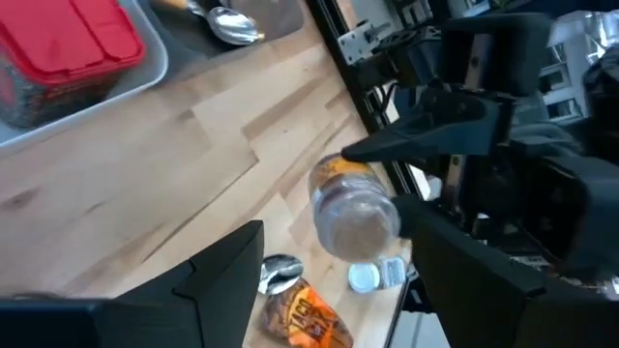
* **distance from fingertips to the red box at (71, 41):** 17.2 cm
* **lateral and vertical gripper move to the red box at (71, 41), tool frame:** left 13.7 cm, then up 6.7 cm
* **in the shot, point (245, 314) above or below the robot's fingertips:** below
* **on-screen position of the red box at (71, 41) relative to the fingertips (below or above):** above
